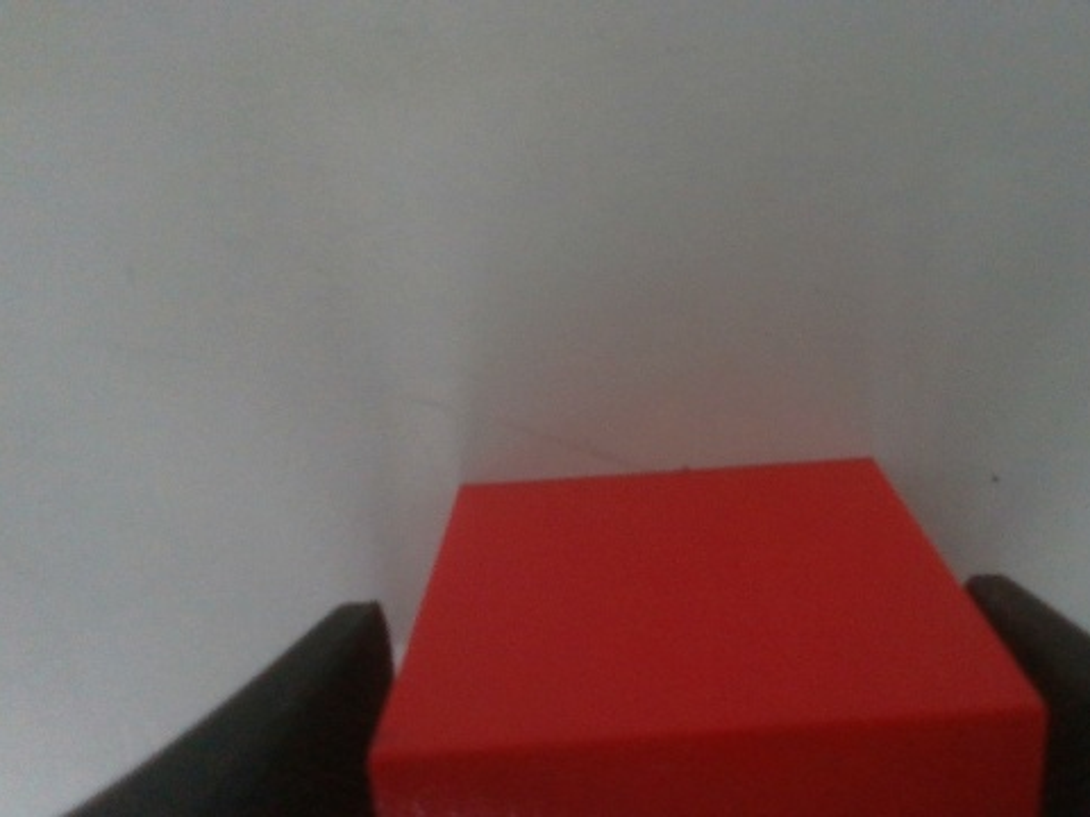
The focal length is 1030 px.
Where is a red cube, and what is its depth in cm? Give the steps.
Position in the image: (705, 645)
Opposite edges: (412, 638), (995, 638)
Span in the image = 995 - 412 = 583 px
Actual span: about 5.3 cm
Depth = focal length * actual span / span in the image = 1030 * 5.3 / 583 = 9.4 cm
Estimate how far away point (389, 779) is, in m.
0.078
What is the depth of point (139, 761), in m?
0.128
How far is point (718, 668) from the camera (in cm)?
8.7
